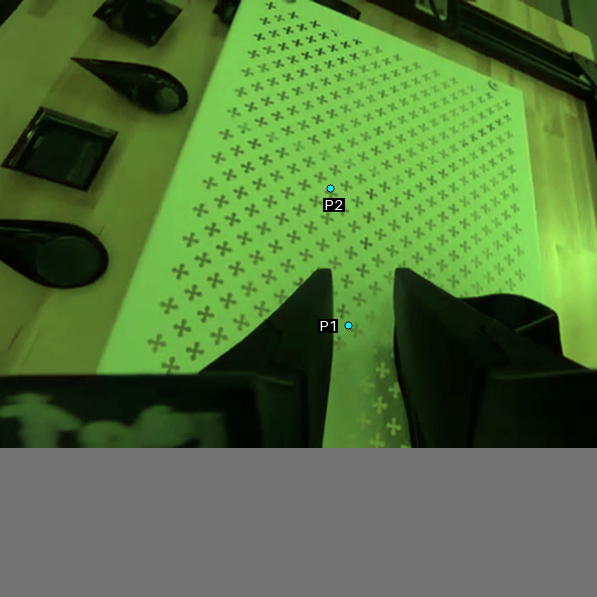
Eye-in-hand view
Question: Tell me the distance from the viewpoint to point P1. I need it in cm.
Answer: 20.1 cm

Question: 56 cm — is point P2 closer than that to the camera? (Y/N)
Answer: Y

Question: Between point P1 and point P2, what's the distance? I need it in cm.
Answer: 7.6 cm

